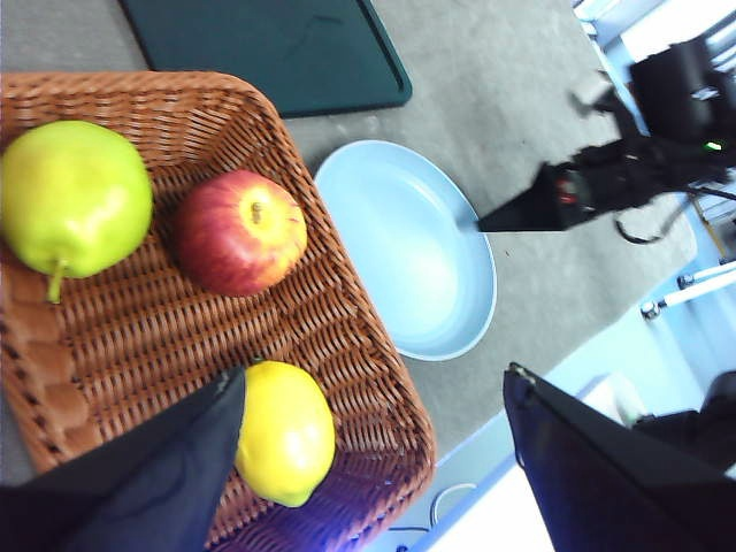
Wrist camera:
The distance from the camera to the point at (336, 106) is nineteen inches.
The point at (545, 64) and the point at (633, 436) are thirty-two inches apart.
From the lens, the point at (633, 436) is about three inches away.
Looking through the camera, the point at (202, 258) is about eleven inches away.
